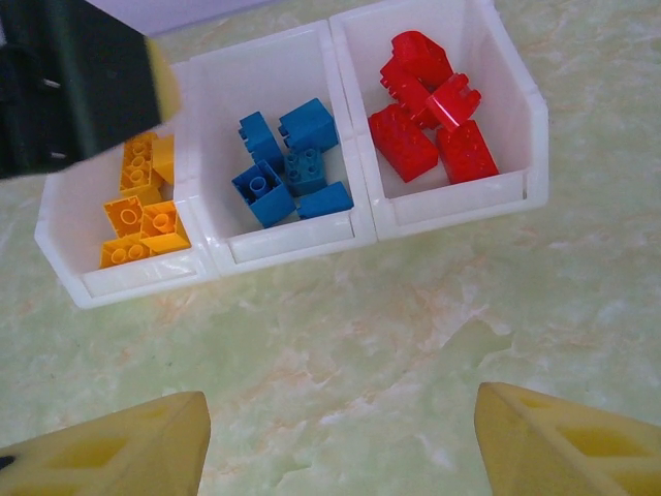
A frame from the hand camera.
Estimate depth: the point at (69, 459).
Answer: 6.9 cm
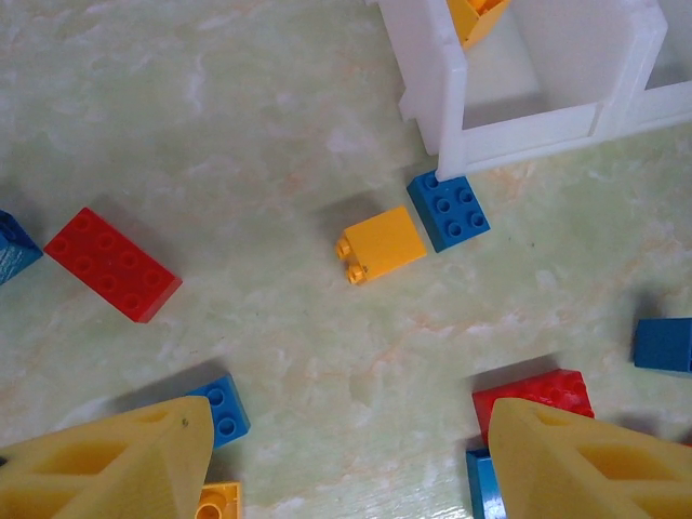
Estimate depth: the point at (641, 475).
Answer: 6.7 cm
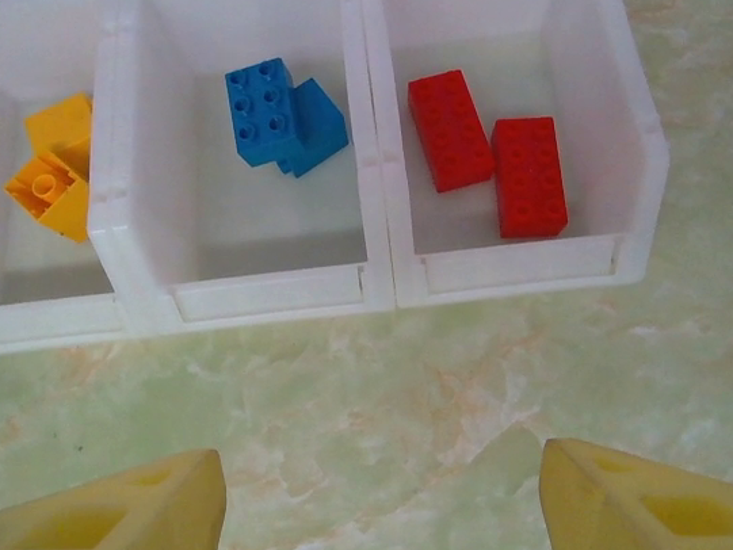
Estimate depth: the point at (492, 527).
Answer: 25.9 cm
